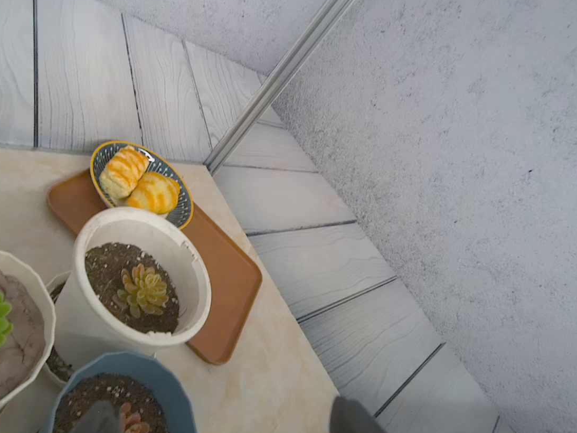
Between the surface at <405, 143> and the surface at <408, 200>, the distance is 10 cm.
Seen from the camera, the surface at <501, 245> lies at a depth of 67 cm.
The camera sees the surface at <207, 412> at a depth of 49 cm.
As far as I can tell, the surface at <408, 200> is 73 cm from the camera.
As the crow flies, the surface at <326, 122> to the surface at <215, 204> is 30 cm.
